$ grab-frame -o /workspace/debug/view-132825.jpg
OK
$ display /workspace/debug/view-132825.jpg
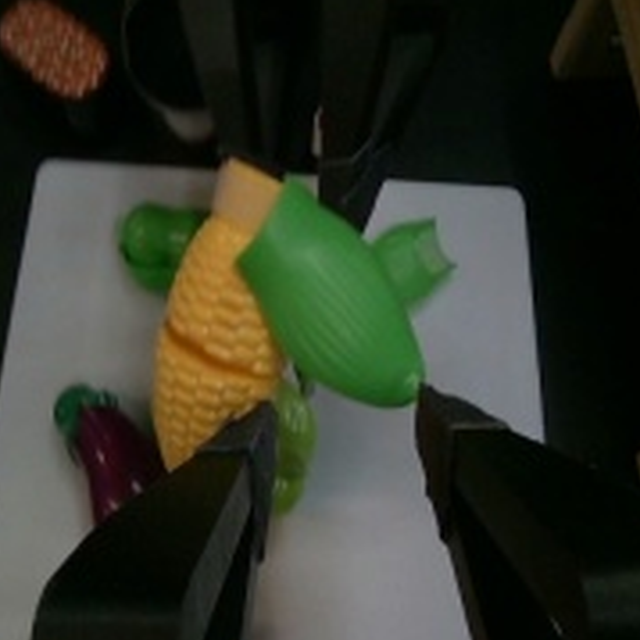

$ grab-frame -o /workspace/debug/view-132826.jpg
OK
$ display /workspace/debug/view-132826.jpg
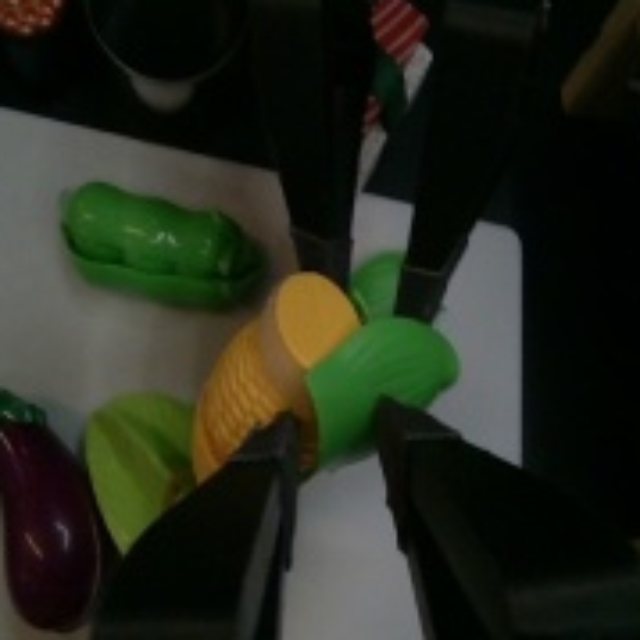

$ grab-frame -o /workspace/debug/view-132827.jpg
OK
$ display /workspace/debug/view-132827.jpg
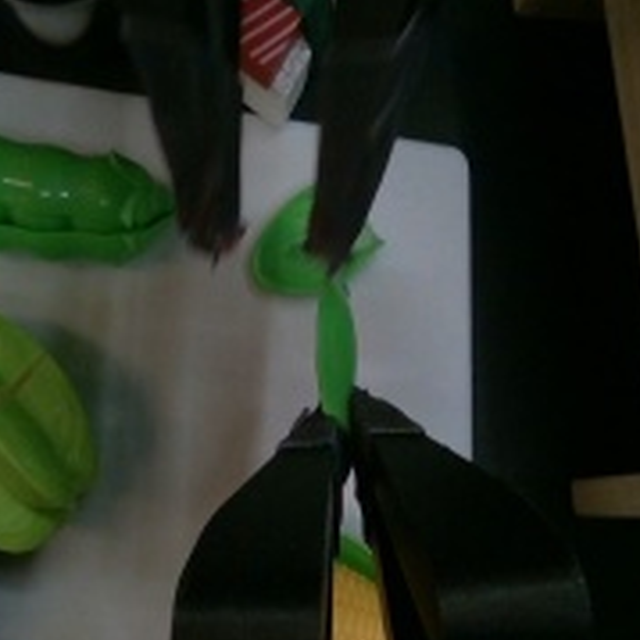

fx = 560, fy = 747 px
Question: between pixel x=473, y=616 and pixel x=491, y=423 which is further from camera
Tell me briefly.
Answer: Pixel x=491, y=423 sits farther back.

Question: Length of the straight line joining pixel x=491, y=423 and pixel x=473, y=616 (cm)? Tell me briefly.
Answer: Looks like 18.1 centimetres.

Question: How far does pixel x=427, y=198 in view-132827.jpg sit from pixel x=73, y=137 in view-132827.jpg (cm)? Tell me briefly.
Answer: About 15.5 centimetres apart.

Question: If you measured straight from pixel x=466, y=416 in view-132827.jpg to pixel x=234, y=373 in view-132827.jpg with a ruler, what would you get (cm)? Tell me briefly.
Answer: Looks like 10.0 centimetres.

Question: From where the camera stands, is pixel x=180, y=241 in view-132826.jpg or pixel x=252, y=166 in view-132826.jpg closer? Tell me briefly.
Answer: Pixel x=180, y=241 in view-132826.jpg is the nearer one.

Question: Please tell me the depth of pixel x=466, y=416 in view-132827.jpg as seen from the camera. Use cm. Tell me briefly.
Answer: Around 24.1 centimetres.

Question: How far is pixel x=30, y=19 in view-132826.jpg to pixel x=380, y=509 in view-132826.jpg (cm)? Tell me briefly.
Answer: My estimate is 22.5 centimetres.

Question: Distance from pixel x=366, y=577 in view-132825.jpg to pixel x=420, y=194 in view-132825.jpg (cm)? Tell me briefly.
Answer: Approximately 16.0 centimetres.

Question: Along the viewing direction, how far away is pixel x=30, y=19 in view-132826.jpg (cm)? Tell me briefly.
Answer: That's 25.2 centimetres.

